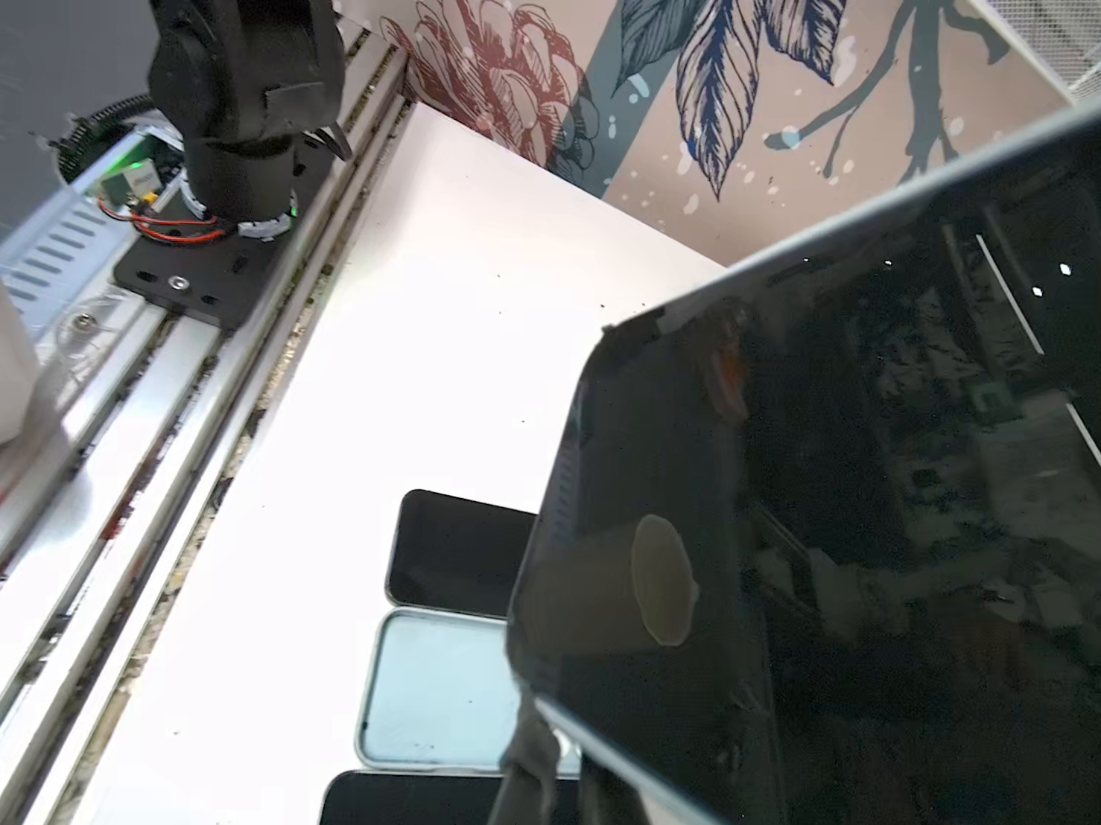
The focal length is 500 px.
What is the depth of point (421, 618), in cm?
29.8
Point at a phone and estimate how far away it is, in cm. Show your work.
Position in the image: (459, 547)
Opposite edges: (448, 610), (470, 500)
Apparent size = sqrt((470 - 448)**2 + (610 - 500)**2) = 112 px
True size ~ 6.8 cm
Depth = focal length * true size / apparent size = 500 * 6.8 / 112 = 30.4 cm
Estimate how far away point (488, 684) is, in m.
0.297
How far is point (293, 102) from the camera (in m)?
0.290
